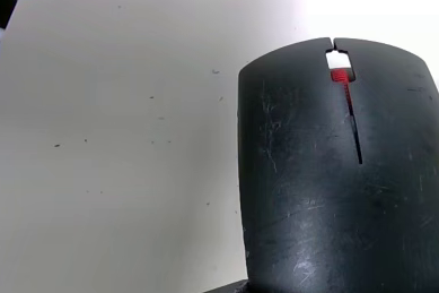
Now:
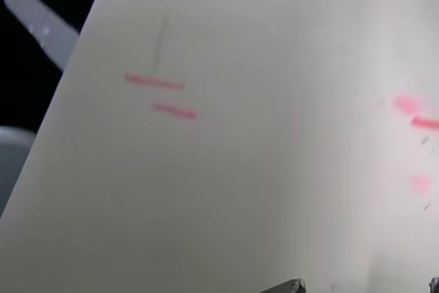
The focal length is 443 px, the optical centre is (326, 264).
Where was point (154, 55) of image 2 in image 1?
out of view
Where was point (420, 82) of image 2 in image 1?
out of view
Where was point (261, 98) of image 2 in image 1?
out of view
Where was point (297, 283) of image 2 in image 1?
on the gripper
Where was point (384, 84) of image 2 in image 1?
out of view
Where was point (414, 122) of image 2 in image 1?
out of view
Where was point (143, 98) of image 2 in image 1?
out of view
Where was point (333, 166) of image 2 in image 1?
out of view
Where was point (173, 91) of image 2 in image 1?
out of view
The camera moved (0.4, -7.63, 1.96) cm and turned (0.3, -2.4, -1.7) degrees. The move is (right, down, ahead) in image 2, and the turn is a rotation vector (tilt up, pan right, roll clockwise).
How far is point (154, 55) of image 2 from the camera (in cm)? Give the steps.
Same point in image 1: out of view, so can't triangulate
Depth by eye: about 15.3 cm
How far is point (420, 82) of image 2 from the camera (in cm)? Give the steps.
Same point in image 1: out of view, so can't triangulate
Depth by eye: about 14.7 cm
